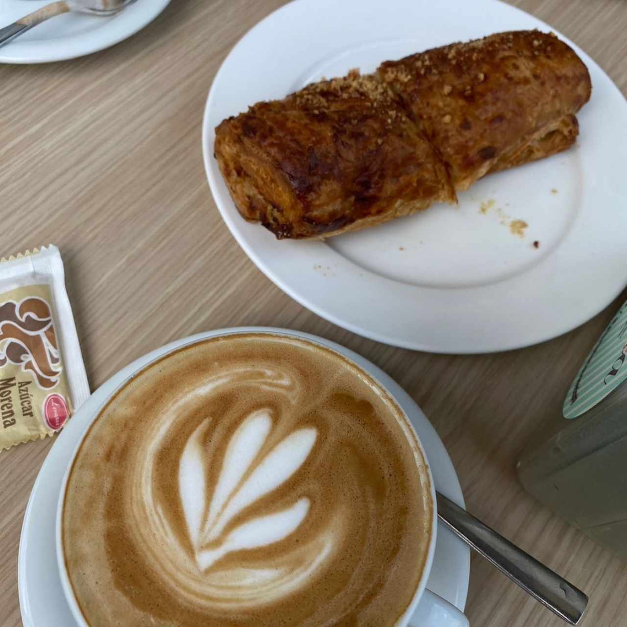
I want to know how far the glazed pastry near column 399, row 134 is from the camera. [centimetres] Answer: 32.0 cm
How far from the camera would you say the metal spoon near column 515, row 564 is (centimetres)? Answer: 25.5 cm
Give the 3D distance separating the metal spoon near column 515, row 564 and the coffee crema near column 247, row 494. [centimetres] Answer: 8.2 cm
What depth would a depth sensor at the camera report for the coffee crema (centimetres)? Answer: 24.1 cm
How far away from the viewer does point column 447, row 232 sit (centimetres)? Answer: 33.4 cm
Looking at this photo, what's the depth of point column 183, row 432 (centimetres)? Answer: 24.5 cm
depth from camera for point column 531, row 472
[centimetres] Answer: 27.9 cm
